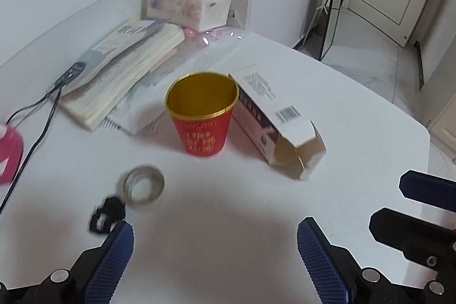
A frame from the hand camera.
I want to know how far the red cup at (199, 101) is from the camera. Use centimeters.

27.5 centimeters

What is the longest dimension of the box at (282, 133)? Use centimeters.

14.4 centimeters

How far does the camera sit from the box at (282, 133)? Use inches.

9.5 inches

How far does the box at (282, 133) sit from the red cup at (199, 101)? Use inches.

3.8 inches

